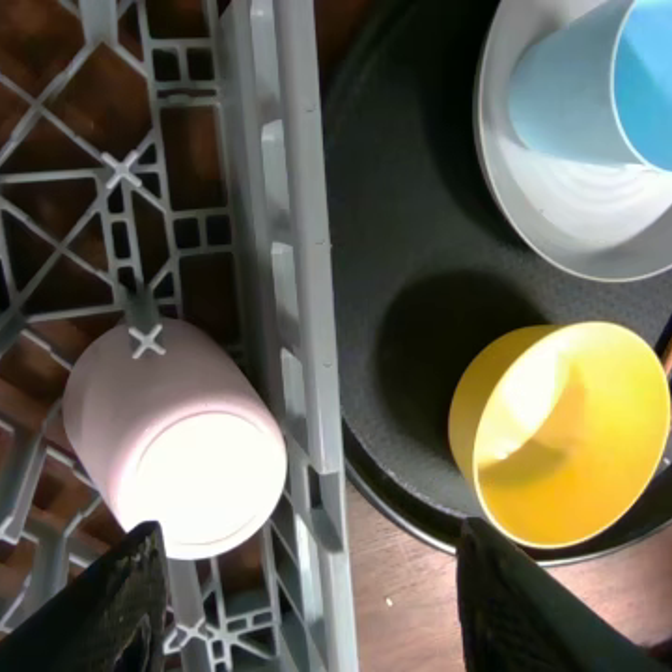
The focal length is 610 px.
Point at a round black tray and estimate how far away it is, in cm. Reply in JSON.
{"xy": [441, 280], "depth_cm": 31.5}
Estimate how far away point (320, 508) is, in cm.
22.9
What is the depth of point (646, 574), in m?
0.419
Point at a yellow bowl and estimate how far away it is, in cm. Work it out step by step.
Location: (562, 404)
Edge pixels: (450, 444), (670, 428)
Span in the image = sqrt((670 - 450)^2 + (444 - 428)^2) = 221 px
Physical span: about 11.9 cm
Distance from the camera = focal length * physical span / span in the image = 610 * 11.9 / 221 = 32.8 cm
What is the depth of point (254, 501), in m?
0.198
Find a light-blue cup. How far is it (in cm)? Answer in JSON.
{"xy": [641, 84], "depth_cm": 26.6}
